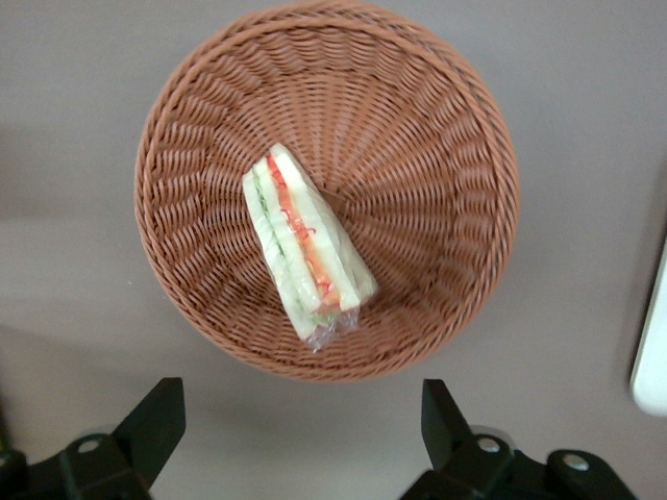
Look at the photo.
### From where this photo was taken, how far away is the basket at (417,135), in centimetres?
Looks like 33 centimetres.

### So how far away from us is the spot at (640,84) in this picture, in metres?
0.32 metres or so.

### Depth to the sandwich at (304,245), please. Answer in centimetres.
About 28 centimetres from the camera.

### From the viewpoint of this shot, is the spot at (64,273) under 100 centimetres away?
yes

